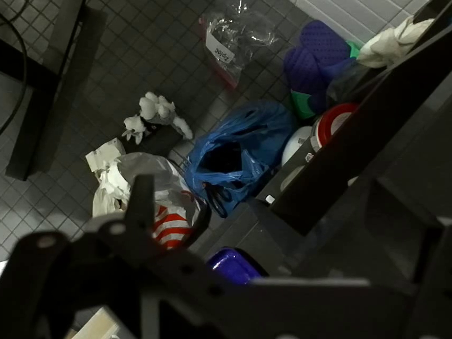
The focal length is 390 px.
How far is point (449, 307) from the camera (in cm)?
7.9
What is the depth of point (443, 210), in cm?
19.5
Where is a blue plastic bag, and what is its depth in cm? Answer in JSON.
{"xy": [235, 152], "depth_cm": 98.6}
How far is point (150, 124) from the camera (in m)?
1.165
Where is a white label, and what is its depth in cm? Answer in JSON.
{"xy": [219, 50], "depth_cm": 109.9}
